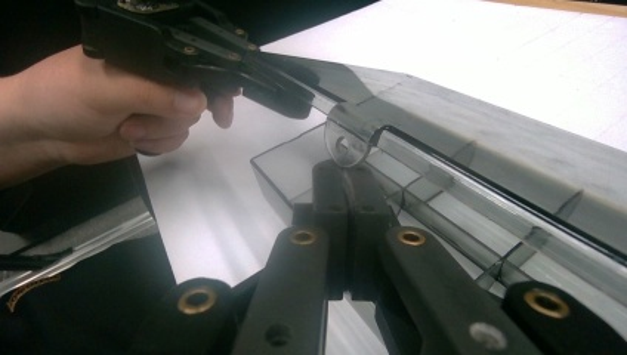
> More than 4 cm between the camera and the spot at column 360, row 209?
Yes.
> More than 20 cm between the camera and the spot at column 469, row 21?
Yes.
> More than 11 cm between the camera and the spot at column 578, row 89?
Yes.
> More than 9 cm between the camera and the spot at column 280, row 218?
Yes.
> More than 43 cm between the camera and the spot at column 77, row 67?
No.
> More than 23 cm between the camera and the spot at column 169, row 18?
No.
